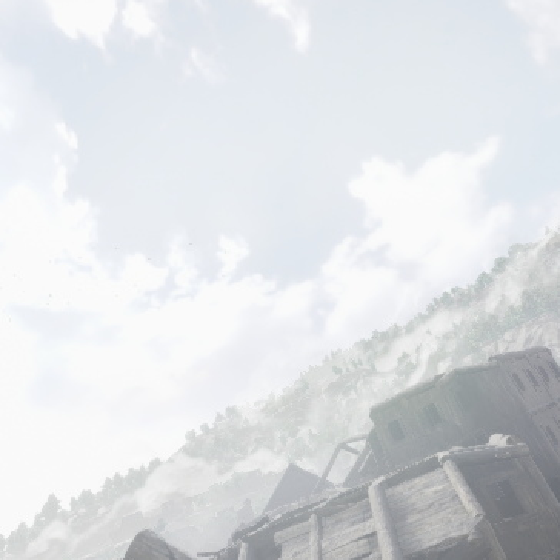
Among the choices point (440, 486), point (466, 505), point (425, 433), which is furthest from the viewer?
point (425, 433)

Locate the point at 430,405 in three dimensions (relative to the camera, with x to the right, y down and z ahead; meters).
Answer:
(8.25, 6.60, 28.29)

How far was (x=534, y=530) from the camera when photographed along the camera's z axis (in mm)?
15631

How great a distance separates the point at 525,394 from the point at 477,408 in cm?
246

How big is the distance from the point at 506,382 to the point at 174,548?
23419 millimetres

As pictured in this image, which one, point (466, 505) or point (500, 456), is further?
point (500, 456)

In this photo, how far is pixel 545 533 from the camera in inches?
612

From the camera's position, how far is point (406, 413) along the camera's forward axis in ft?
88.5

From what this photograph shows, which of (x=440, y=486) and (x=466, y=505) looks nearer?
(x=466, y=505)

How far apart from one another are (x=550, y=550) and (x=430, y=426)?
10534 millimetres

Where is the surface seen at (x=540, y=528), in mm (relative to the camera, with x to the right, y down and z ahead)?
(7625, 7060, 15606)

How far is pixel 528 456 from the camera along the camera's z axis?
16.1 m

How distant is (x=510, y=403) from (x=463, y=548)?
1359 centimetres

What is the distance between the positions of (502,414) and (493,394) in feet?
3.21

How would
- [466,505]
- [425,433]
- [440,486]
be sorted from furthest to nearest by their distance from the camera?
[425,433], [440,486], [466,505]

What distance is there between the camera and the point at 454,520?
14291 mm

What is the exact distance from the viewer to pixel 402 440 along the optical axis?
27.0 metres

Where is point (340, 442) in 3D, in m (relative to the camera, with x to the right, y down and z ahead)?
(5.46, 13.94, 46.46)

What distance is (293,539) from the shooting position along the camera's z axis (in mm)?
16650

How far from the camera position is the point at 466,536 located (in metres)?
13.7

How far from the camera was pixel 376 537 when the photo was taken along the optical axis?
15069 millimetres

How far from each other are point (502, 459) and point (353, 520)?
497 cm
